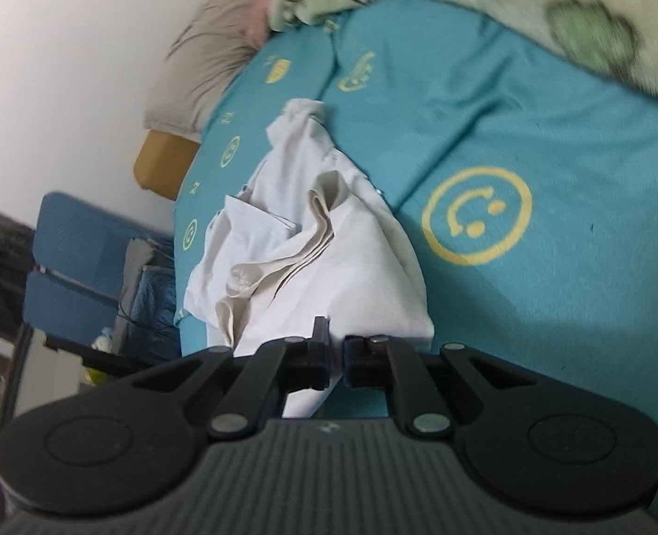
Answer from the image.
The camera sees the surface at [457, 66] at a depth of 25.3 cm.
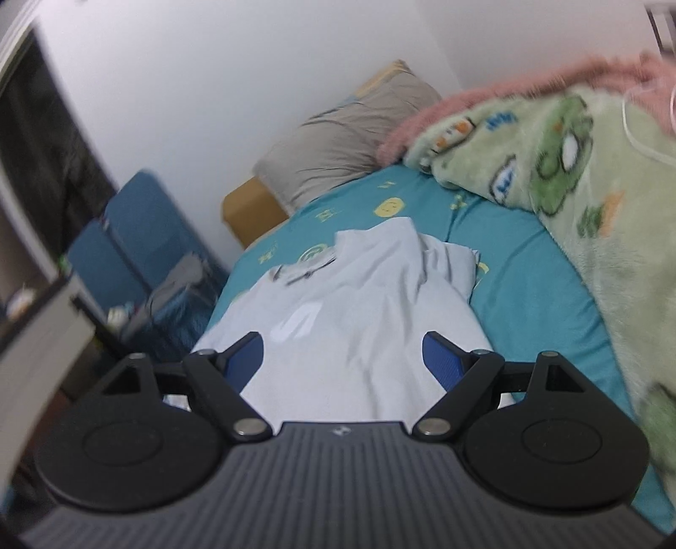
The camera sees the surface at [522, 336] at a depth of 28.4 cm.
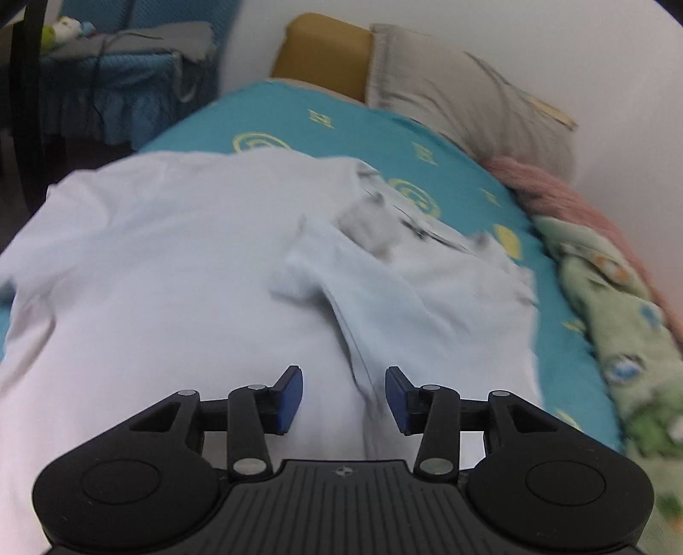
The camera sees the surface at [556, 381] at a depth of 33.1 cm.
